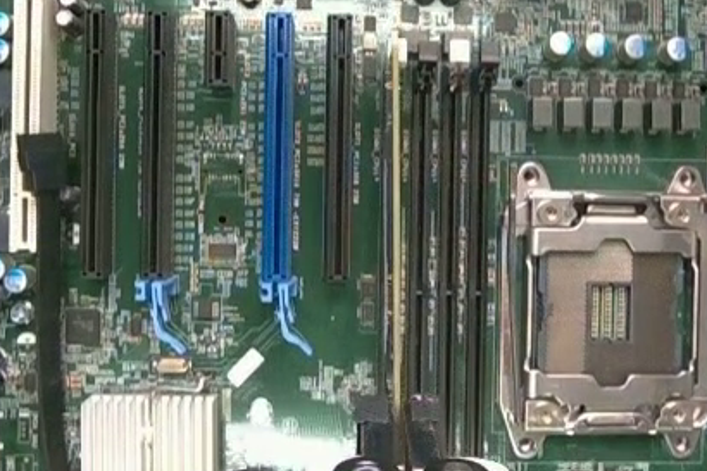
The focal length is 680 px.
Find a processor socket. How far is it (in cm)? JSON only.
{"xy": [604, 271], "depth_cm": 23.6}
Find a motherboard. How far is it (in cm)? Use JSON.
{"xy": [419, 190], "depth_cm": 23.5}
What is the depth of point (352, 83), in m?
0.232
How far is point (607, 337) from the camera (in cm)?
23.7
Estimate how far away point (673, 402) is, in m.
0.233
